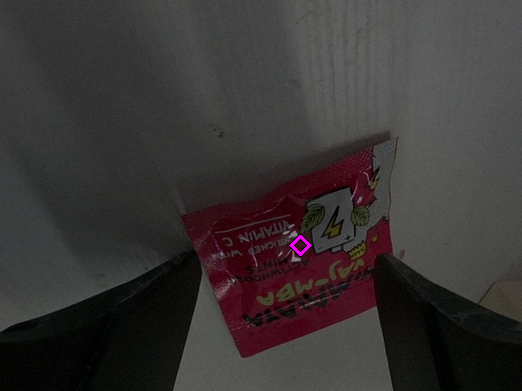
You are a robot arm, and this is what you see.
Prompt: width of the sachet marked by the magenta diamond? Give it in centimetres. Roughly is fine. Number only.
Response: 8

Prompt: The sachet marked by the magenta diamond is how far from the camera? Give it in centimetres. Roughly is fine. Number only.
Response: 16

